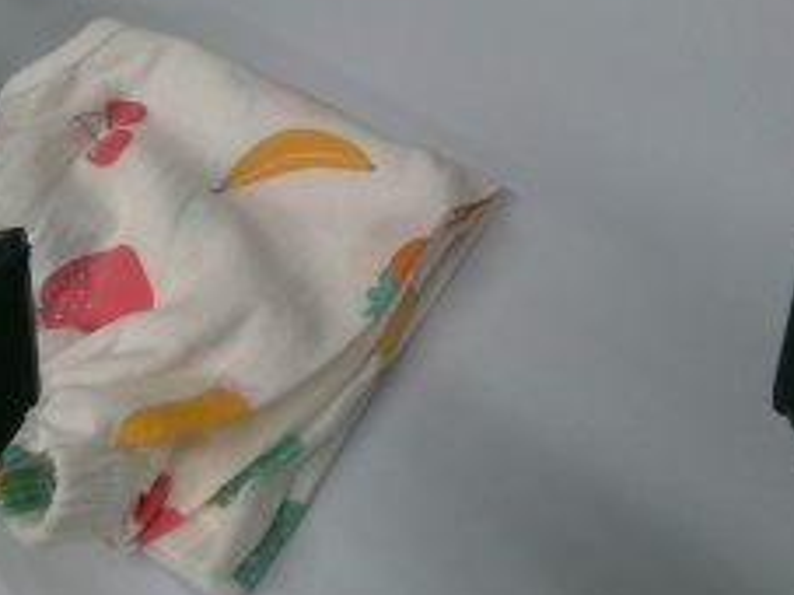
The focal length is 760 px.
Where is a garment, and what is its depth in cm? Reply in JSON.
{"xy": [218, 281], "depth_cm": 18.9}
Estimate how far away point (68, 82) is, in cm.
24.7
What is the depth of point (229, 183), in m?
0.221
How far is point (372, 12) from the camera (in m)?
0.274
